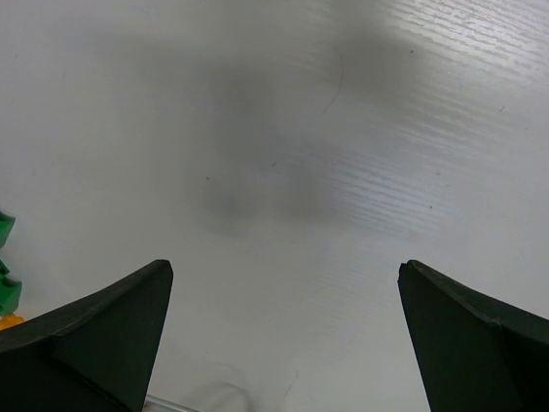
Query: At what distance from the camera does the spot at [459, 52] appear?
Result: 171 mm
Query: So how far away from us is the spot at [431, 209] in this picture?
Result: 210 mm
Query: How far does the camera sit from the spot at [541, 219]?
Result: 200 mm
